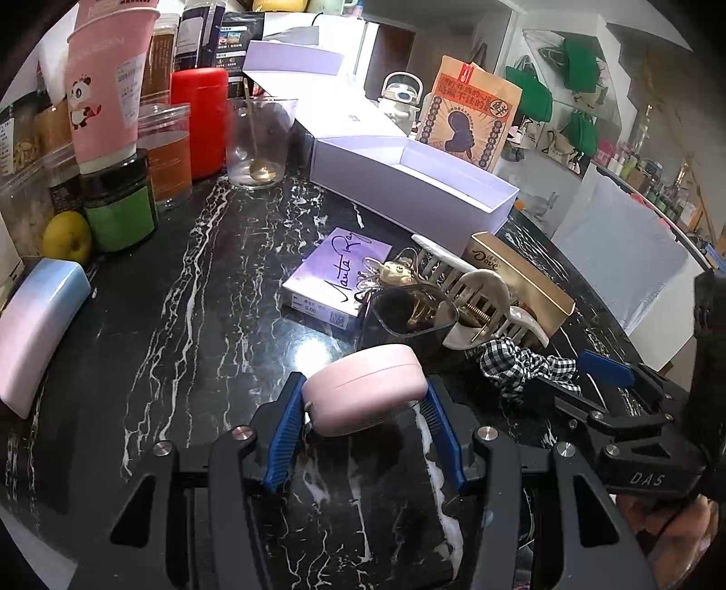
The camera sees the open lilac cardboard box seen at (x=421, y=181) at a depth of 0.244 m.
Taking depth into account, the black white-veined marble desk seen at (x=190, y=290) and the open lilac cardboard box seen at (x=421, y=181) are 0.221 m apart.
Pixel (x=265, y=105) sits 0.214 m from the camera.
The camera is separated from the black white-veined marble desk seen at (x=190, y=290) by 0.167 m.
Comparing pixel (x=571, y=320) with pixel (x=550, y=109), the object at greater depth is pixel (x=550, y=109).
The distance from pixel (x=134, y=413) to pixel (x=571, y=320) is 0.374 m.
